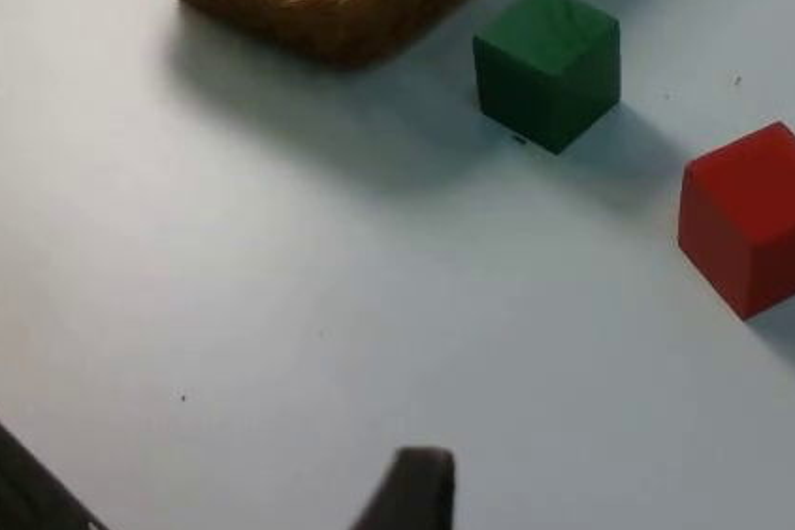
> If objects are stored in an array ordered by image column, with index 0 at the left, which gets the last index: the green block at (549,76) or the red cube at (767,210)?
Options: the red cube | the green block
the red cube
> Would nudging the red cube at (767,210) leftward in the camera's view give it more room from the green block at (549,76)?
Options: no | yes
no
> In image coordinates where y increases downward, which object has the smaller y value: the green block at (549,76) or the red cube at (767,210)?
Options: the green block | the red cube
the green block
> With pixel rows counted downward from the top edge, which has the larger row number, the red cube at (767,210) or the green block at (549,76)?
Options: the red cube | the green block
the red cube
